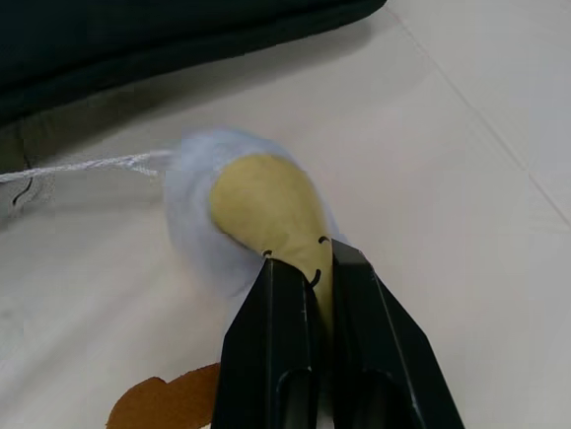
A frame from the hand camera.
Could you check which is nearer to the camera, the spot at pixel column 373, row 319 or the plush toy @ column 248, row 213? Answer in a sentence.
The nearer one is the spot at pixel column 373, row 319.
I'd like the distance from the camera to the spot at pixel column 241, row 247. Answer in a sentence.
I'd say 9.7 cm.
What's the straight distance from the spot at pixel column 373, row 319 over to the spot at pixel column 250, row 216? Answer in a sentence.
It comes to 3.5 cm.
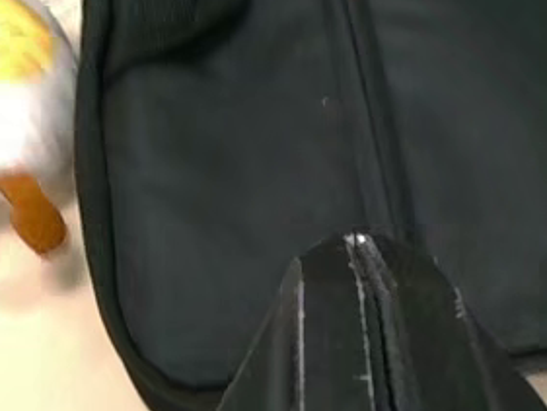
I'd like the distance from the camera to the spot at pixel column 300, row 49. Answer in a sentence.
I'd say 25.2 cm.
What's the straight distance from the spot at pixel column 493, row 16 over to the spot at pixel column 178, row 100? Answer in a sentence.
It comes to 11.0 cm.
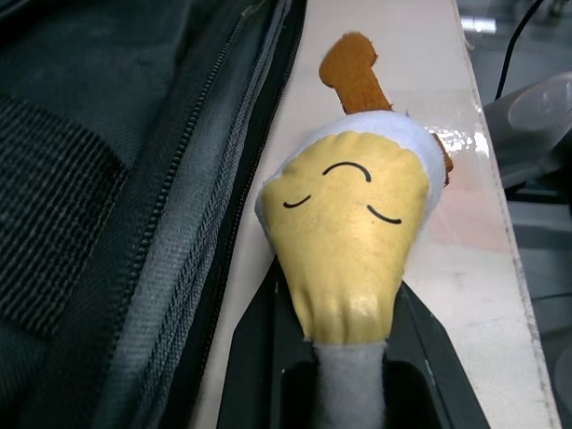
I'd like the distance from the camera to the plush toy @ column 350, row 239. Answer in a sentence.
I'd say 6.5 cm.
What's the straight distance from the plush toy @ column 350, row 239 over to the spot at pixel column 369, row 188? Answer in a sentence.
It comes to 1.3 cm.
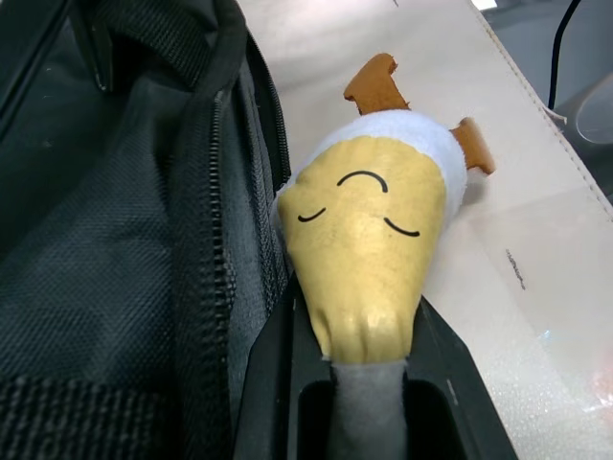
I'd like the distance from the camera to the yellow-and-white plush toy @ column 369, row 240. Answer in a sentence.
I'd say 6.8 cm.
What's the straight distance from the spot at pixel column 195, row 54 over to the yellow-and-white plush toy @ column 369, row 240? Answer in a sentence.
It comes to 10.5 cm.
